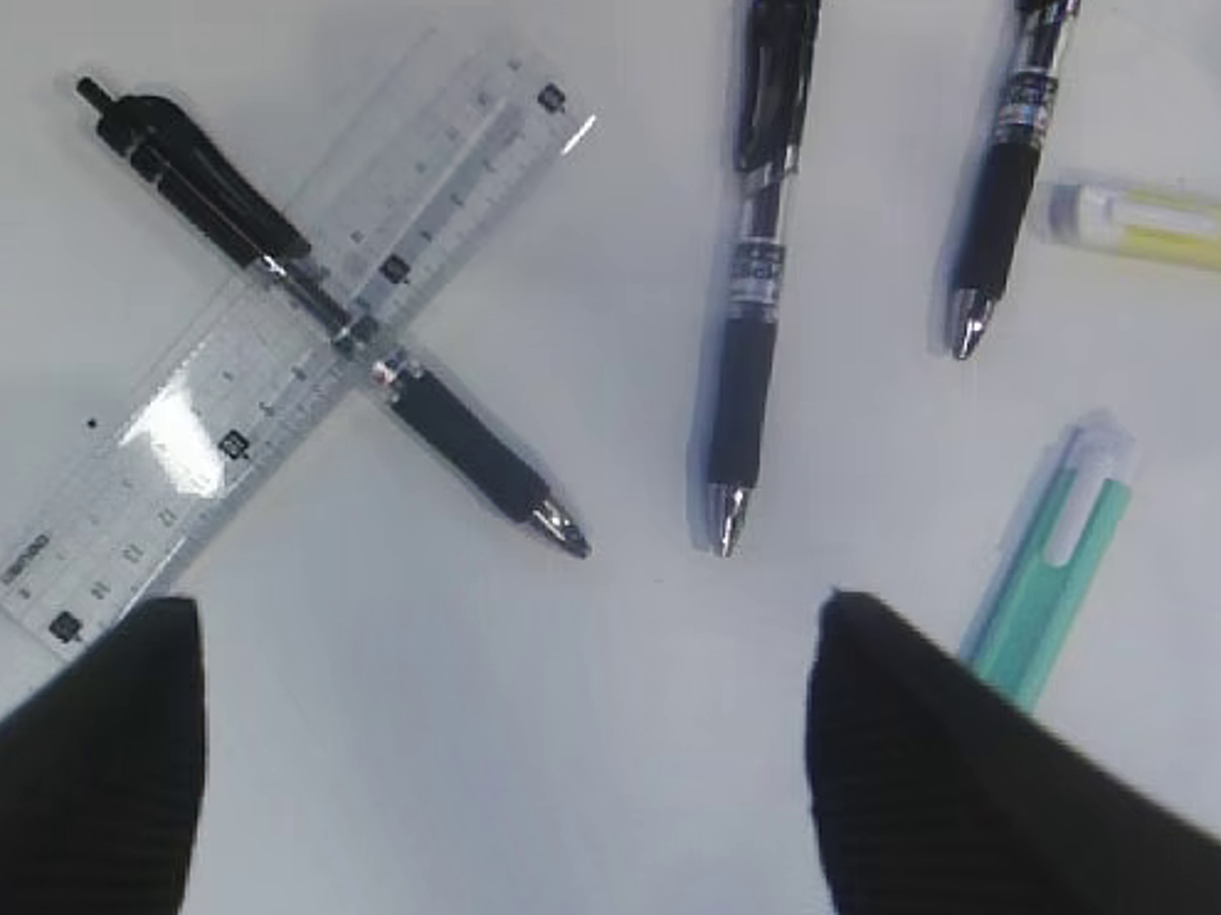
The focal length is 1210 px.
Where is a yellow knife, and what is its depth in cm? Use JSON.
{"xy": [1177, 228], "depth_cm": 29.9}
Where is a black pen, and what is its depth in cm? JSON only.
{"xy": [462, 447], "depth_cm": 26.2}
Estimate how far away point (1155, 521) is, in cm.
30.1
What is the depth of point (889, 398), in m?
0.291
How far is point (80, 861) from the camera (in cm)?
8.8
